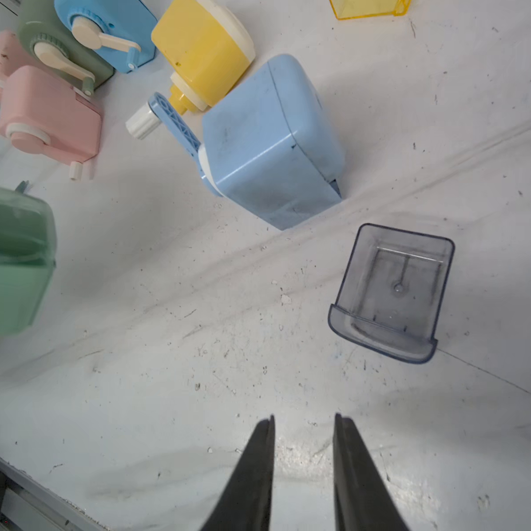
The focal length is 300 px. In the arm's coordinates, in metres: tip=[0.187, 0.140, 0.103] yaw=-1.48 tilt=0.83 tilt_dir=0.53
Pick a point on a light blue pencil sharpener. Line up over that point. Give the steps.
Light blue pencil sharpener: at (267, 158)
Where the gripper would land: (372, 397)
Error right in the image ≈ -0.028 m
Error up in the image ≈ 0.111 m
Image right, in the arm's axes = (cos(yaw), sin(yaw)) = (cos(-1.48), sin(-1.48)) = (0.091, -0.996)
Image up, in the arm's axes = (-sin(yaw), cos(yaw)) = (0.996, 0.091)
Move = error right * image right + error up * image up = -0.028 * (0.091, -0.996) + 0.111 * (0.996, 0.091) = (0.108, 0.038) m
Target = tip + move = (0.187, 0.140) + (0.108, 0.038) = (0.295, 0.178) m
Distance to move = sqrt(0.108^2 + 0.038^2) = 0.114 m
Lined up to begin with (within 0.02 m)? 0.114 >= 0.02, so no
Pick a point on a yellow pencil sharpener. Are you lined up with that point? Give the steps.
Yellow pencil sharpener: at (199, 36)
Where the gripper would land: (372, 397)
Error right in the image ≈ -0.113 m
Error up in the image ≈ 0.253 m
Image right, in the arm's axes = (cos(yaw), sin(yaw)) = (cos(-1.48), sin(-1.48)) = (0.091, -0.996)
Image up, in the arm's axes = (-sin(yaw), cos(yaw)) = (0.996, 0.091)
Move = error right * image right + error up * image up = -0.113 * (0.091, -0.996) + 0.253 * (0.996, 0.091) = (0.242, 0.136) m
Target = tip + move = (0.187, 0.140) + (0.242, 0.136) = (0.429, 0.276) m
Distance to move = sqrt(0.242^2 + 0.136^2) = 0.278 m
Lined up (within 0.02 m)? 0.278 >= 0.02, so no
